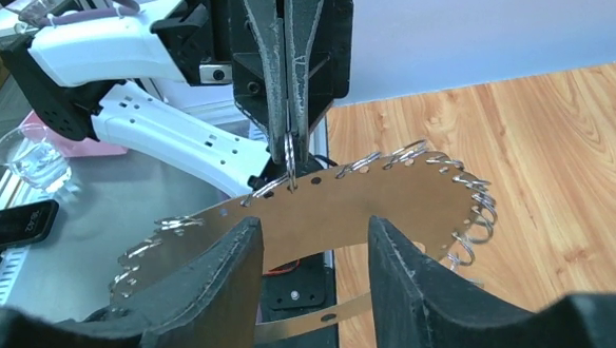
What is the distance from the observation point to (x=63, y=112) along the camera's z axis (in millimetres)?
475

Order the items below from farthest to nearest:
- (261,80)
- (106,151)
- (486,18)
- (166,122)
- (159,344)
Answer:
(106,151), (486,18), (166,122), (261,80), (159,344)

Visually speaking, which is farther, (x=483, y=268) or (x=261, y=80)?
(x=483, y=268)

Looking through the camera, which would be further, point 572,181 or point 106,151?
point 106,151

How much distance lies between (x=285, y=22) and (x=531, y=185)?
0.51 metres

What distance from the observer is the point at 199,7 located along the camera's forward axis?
1.123 ft

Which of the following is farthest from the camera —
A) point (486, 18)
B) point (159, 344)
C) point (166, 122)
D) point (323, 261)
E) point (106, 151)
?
point (106, 151)

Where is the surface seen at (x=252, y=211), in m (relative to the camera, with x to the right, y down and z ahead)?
(-0.021, 0.014, 0.174)

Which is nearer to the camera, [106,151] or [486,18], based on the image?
[486,18]

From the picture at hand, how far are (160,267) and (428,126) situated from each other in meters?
0.58

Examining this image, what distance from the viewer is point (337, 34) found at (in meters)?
0.23

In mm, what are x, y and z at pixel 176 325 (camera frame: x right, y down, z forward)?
(-19, 22, 65)

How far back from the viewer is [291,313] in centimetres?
53.6

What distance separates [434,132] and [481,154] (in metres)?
0.08

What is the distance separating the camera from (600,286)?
48.5cm

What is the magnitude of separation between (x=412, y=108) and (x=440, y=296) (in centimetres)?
67.1

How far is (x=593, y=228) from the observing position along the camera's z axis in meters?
0.53

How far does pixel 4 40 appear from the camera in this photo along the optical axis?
43.9 centimetres

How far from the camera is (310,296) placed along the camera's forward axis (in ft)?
1.77

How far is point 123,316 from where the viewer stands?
73 mm

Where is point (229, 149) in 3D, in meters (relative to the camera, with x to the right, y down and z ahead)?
(-0.085, -0.027, 0.498)

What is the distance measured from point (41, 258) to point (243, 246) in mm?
688

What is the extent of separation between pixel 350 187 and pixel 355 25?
582 millimetres
